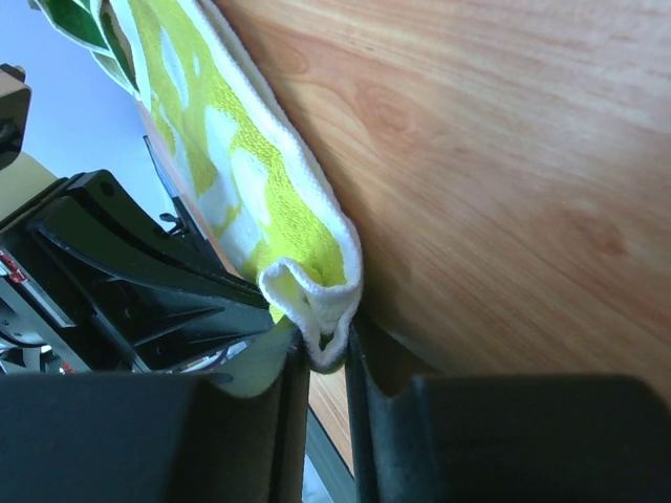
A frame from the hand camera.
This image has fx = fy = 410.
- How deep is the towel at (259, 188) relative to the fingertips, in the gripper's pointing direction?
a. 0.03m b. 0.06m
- a
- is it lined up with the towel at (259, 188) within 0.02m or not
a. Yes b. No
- b
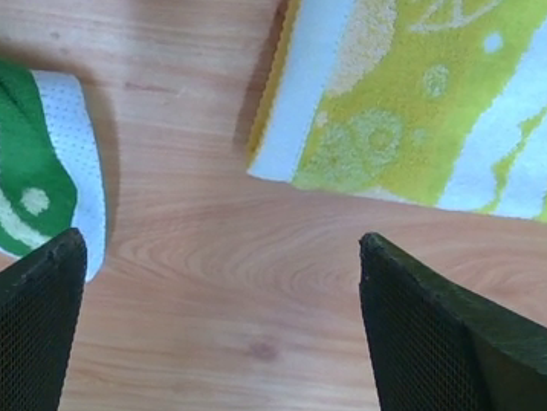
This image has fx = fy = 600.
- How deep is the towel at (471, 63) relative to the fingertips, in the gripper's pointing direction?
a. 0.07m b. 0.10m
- b
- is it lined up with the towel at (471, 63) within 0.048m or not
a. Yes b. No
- b
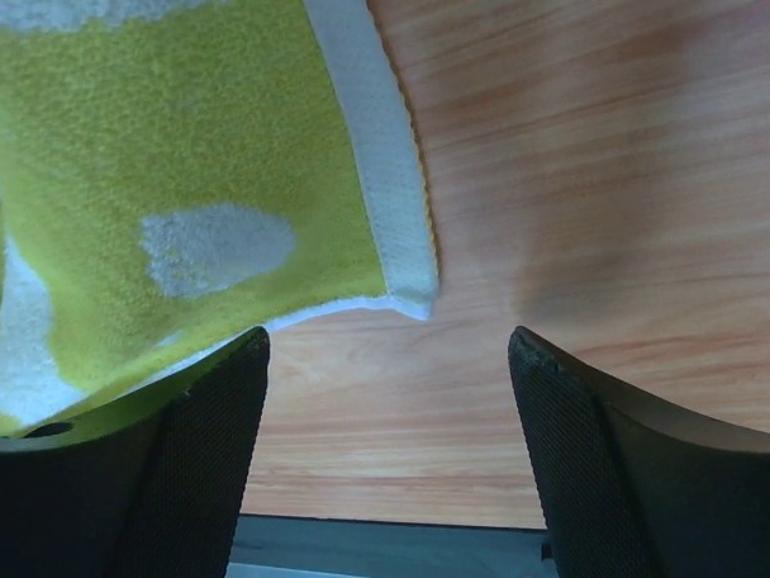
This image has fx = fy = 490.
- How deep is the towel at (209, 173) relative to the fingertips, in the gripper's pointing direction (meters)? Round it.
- 0.01m.
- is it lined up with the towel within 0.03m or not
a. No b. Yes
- a
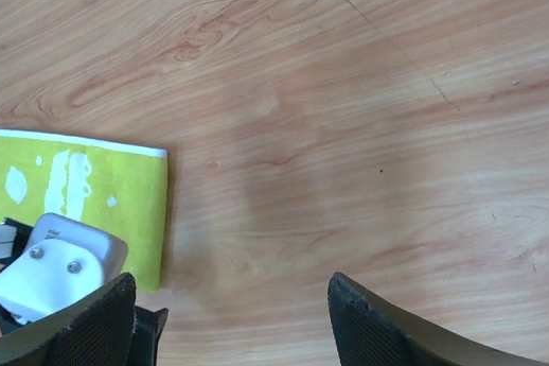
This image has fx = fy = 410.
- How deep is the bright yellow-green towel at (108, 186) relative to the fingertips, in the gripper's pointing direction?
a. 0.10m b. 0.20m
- b
